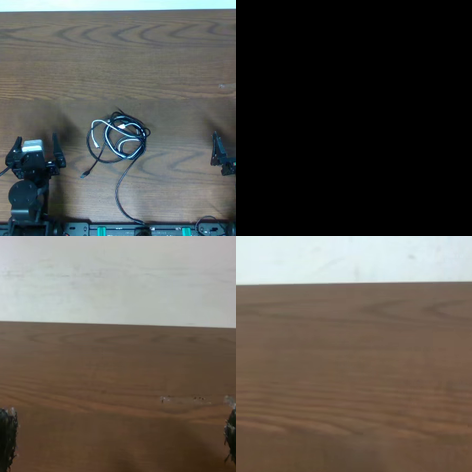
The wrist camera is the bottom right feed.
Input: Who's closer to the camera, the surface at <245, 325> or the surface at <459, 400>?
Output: the surface at <459, 400>
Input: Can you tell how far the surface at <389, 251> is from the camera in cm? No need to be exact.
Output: roughly 58 cm
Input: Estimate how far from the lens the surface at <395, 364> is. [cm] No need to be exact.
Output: roughly 44 cm
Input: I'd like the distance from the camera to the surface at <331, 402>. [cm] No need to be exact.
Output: roughly 39 cm
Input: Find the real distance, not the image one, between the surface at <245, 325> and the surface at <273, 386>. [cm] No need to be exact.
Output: roughly 17 cm
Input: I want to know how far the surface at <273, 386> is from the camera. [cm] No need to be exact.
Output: roughly 42 cm
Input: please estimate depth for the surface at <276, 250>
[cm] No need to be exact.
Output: roughly 60 cm
